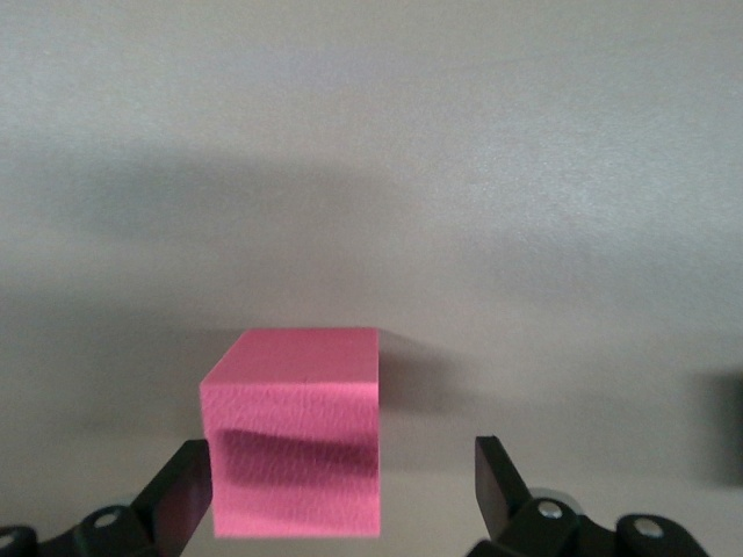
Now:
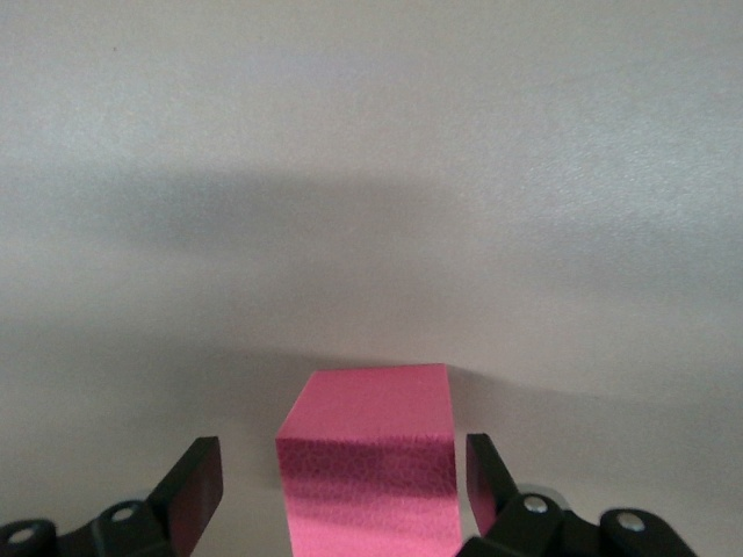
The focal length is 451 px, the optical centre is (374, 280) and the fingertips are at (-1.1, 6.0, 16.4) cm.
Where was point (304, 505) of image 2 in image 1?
[225, 454]
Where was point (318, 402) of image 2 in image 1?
[249, 354]
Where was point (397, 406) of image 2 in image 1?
[327, 361]
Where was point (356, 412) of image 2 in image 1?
[286, 364]
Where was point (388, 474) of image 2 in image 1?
[311, 422]
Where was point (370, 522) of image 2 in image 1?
[291, 473]
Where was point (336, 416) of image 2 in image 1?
[265, 366]
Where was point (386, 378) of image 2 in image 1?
[320, 338]
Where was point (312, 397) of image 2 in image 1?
[243, 350]
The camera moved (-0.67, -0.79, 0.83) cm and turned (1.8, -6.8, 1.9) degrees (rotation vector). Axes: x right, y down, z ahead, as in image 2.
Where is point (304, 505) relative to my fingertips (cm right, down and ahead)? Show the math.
Match in image 1: (225, 454)
Lens distortion: small
With the camera's turn undone = (225, 454) rotated by (-1.8, 6.8, -1.9) degrees = (287, 469)
Shift in y = 469 - 505 = -36 px
Pixels from centre = 469 - 280 = 189 px
Depth = (focal length * move down - pixels from centre * move ahead) / shift = (451 * (-0.79) - 189 * 0.83) / (-36) = (-356.29 - 156.87) / (-36) = -513.16 / (-36) = 14.3 cm
Right of the camera = (x - centre x) * depth / focal length = (304 - 374) * 14.3 / 451 = -2.2 cm
Down from the camera = (y - centre y) * depth / focal length = (505 - 280) * 14.3 / 451 = 7.1 cm
From the fingertips = (right, down, depth) - fingertips = (-2.2, 7.1, 14.3) - (-1.1, 6.0, 16.4) = (-1.1, 1.1, -2.1) cm
If I closed now, would that point be between the fingertips? yes
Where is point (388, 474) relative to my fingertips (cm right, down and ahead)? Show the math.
Match in image 1: (311, 422)
Lens distortion: small
With the camera's turn undone = (311, 422) rotated by (-1.8, 6.8, -1.9) degrees = (370, 438)
Shift in y = 438 - 474 = -36 px
Pixels from centre = 438 - 280 = 158 px
Depth = (focal length * move down - pixels from centre * move ahead) / shift = (451 * (-0.79) - 158 * 0.83) / (-36) = (-356.29 - 131.14) / (-36) = -487.43 / (-36) = 13.5 cm
Right of the camera = (x - centre x) * depth / focal length = (388 - 374) * 13.5 / 451 = 0.4 cm
Down from the camera = (y - centre y) * depth / focal length = (474 - 280) * 13.5 / 451 = 5.8 cm
From the fingertips = (right, down, depth) - fingertips = (0.4, 5.8, 13.5) - (-1.1, 6.0, 16.4) = (1.5, -0.2, -2.9) cm
If I closed now, would that point be between the fingertips? maybe
